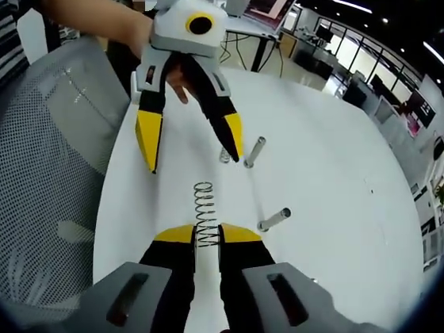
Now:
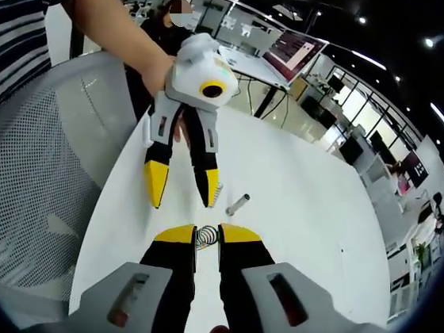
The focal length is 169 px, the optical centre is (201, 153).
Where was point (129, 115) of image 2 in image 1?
[121, 95]
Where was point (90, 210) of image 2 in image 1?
[100, 201]
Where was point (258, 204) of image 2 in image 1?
[278, 153]
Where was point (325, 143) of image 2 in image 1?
[328, 92]
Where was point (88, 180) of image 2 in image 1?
[92, 172]
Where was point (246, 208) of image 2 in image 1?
[267, 159]
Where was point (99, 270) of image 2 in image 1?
[119, 263]
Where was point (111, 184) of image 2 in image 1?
[114, 169]
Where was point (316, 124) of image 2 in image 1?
[314, 77]
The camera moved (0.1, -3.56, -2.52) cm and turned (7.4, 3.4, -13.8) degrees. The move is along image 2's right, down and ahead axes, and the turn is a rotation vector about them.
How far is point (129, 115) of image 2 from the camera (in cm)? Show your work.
Same point in image 1: (121, 95)
Lens distortion: too large to triangulate
Depth by eye ≈ 33.5 cm
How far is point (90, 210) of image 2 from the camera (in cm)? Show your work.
Same point in image 1: (100, 201)
Lens distortion: too large to triangulate
Depth by eye ≈ 22.7 cm
